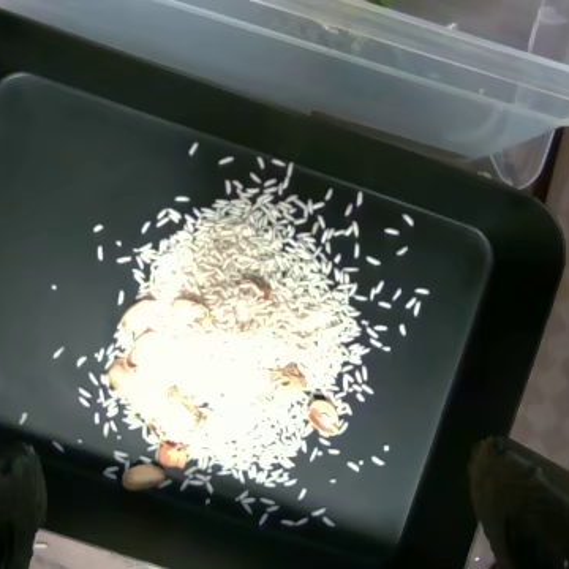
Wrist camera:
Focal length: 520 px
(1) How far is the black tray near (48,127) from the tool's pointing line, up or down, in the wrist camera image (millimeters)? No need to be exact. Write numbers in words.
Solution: up thirty-four millimetres
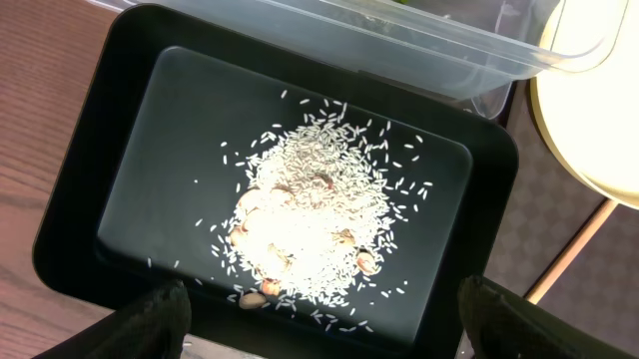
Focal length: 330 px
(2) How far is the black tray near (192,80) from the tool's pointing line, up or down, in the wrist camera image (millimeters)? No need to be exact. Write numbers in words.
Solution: up thirty-four millimetres
